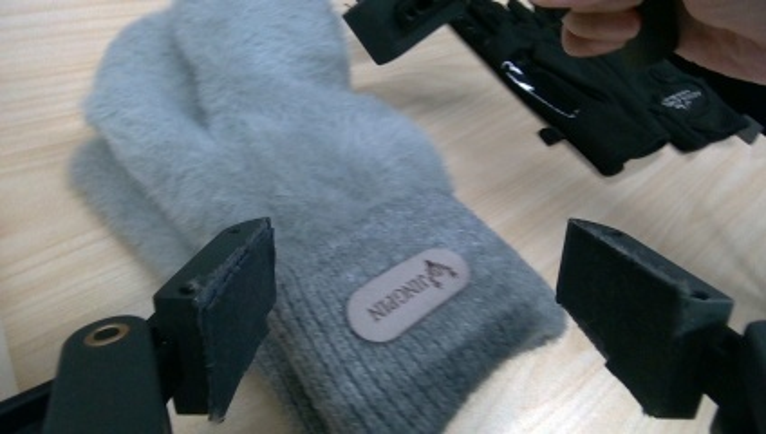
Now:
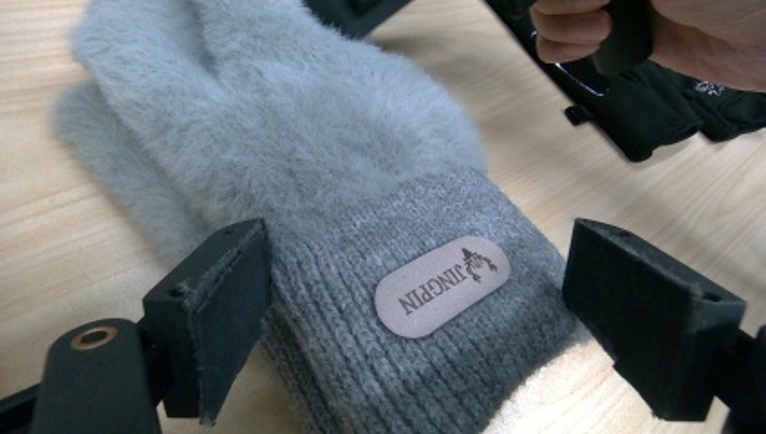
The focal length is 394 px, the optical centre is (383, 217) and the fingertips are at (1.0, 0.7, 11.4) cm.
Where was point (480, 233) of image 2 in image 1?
[444, 245]
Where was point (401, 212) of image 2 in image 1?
[372, 234]
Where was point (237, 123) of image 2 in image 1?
[225, 169]
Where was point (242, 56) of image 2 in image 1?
[230, 111]
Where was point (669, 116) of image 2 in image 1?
[637, 131]
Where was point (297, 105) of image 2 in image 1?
[275, 150]
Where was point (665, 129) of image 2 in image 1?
[635, 143]
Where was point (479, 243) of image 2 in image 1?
[442, 254]
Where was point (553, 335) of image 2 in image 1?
[514, 329]
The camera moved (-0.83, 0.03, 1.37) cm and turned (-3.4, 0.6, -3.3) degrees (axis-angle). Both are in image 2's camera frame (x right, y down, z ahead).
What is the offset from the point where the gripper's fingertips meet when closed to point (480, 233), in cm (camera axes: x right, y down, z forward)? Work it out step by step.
Same point in image 1: (444, 245)
Lens distortion: small
Corrected for the turn = (444, 245) rotated by (3.4, -0.6, 3.3) degrees = (439, 225)
Parallax in x = 439 - 480 = -41 px
Pixels from centre = 439 - 383 = 56 px
Depth = (focal length * move right - pixels from centre * move ahead) / parallax = (394 * (-0.83) - 56 * 1.37) / (-41) = (-327.02 - 76.72) / (-41) = -403.74 / (-41) = 9.8 cm
Right of the camera = (x - centre x) * depth / focal length = (480 - 383) * 9.8 / 394 = 2.4 cm
Down from the camera = (y - centre y) * depth / focal length = (233 - 217) * 9.8 / 394 = 0.4 cm
Offset = (right, down, depth) - fingertips = (2.4, 0.4, 9.8) - (1.0, 0.7, 11.4) = (1.4, -0.3, -1.6) cm
Would the fingertips close on that exact spot? yes
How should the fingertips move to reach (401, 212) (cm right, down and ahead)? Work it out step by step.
Same point in image 1: (372, 234)
Lens distortion: small
Corrected for the turn = (372, 234) rotated by (3.4, -0.6, 3.3) degrees = (368, 210)
Parallax in x = 368 - 401 = -33 px
Pixels from centre = 368 - 383 = -15 px
Depth = (focal length * move right - pixels from centre * move ahead) / parallax = (394 * (-0.83) - (-15) * 1.37) / (-33) = (-327.02 - (-20.55)) / (-33) = -306.47 / (-33) = 9.3 cm
Right of the camera = (x - centre x) * depth / focal length = (401 - 383) * 9.3 / 394 = 0.4 cm
Down from the camera = (y - centre y) * depth / focal length = (212 - 217) * 9.3 / 394 = -0.1 cm
Offset = (right, down, depth) - fingertips = (0.4, -0.1, 9.3) - (1.0, 0.7, 11.4) = (-0.6, -0.8, -2.1) cm
Would the fingertips close on that exact spot? maybe
